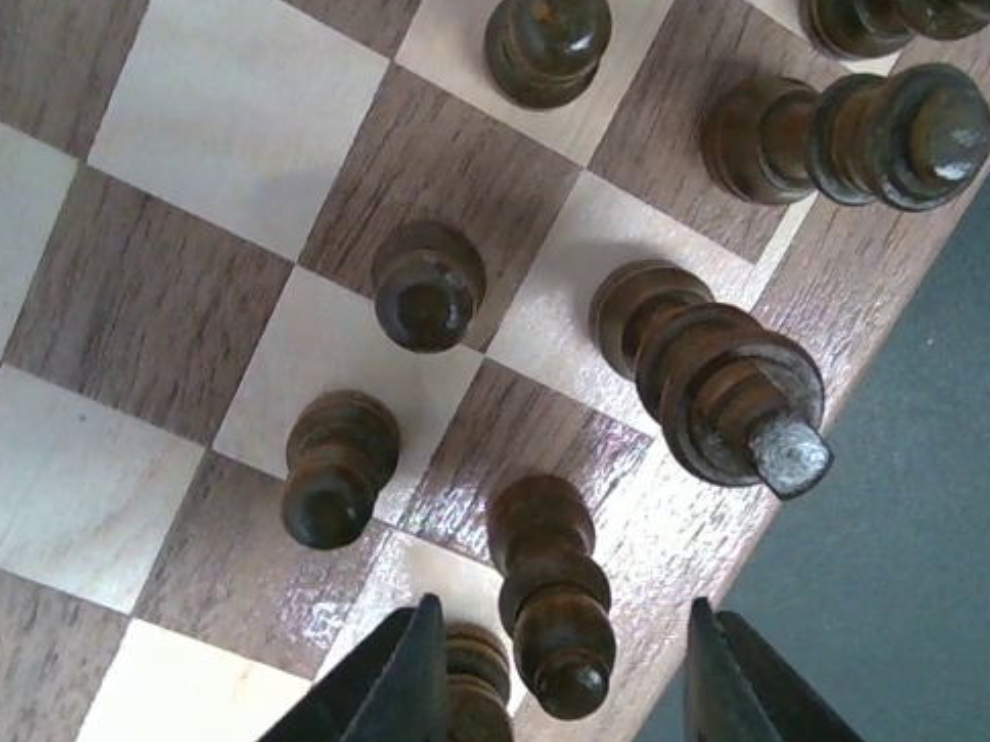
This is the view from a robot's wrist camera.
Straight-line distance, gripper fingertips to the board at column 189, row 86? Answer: Around 86 millimeters, I'd say.
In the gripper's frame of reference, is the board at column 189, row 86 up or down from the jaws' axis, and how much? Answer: It's 60 millimeters up in the gripper's frame.
